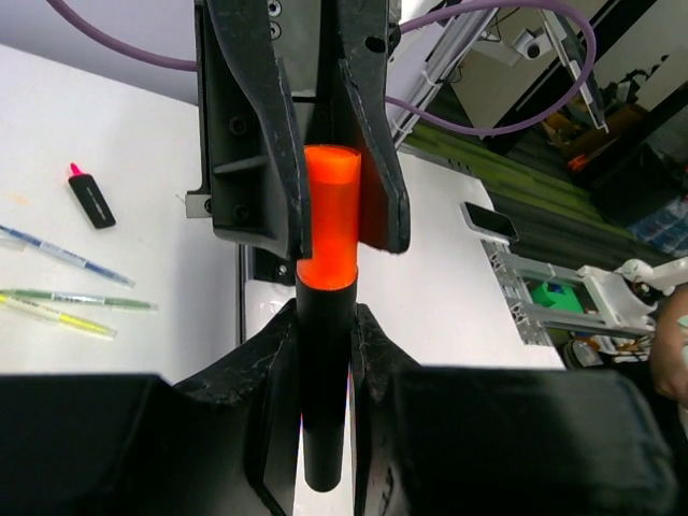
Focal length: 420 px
**Tell me how far into the scene pixel x=606, y=175 sits, measured from the camera. Tell me briefly.**
The depth of pixel x=606, y=175 is 146.9in.

**How much larger is the depth of pixel x=645, y=100 than that of pixel x=498, y=446? Tell me briefly.**
In this image, pixel x=645, y=100 is behind pixel x=498, y=446 by roughly 148.6in.

**Estimate the extra distance from the camera to pixel x=280, y=300 compared with pixel x=22, y=243. Tell me briefly.**
Relative to the camera, pixel x=280, y=300 is deeper than pixel x=22, y=243 by 4.3in.

**What's the length of the vector from pixel x=645, y=100 to pixel x=280, y=300? Tell me briefly.**
The vector from pixel x=645, y=100 to pixel x=280, y=300 has a length of 180.0in.

**Depth estimate for pixel x=66, y=148, please. Tell me briefly.**
The range from the camera to pixel x=66, y=148 is 21.2in.

**What's the camera depth reading for pixel x=316, y=15? Tell me briefly.**
Relative to the camera, pixel x=316, y=15 sits at a depth of 5.8in.

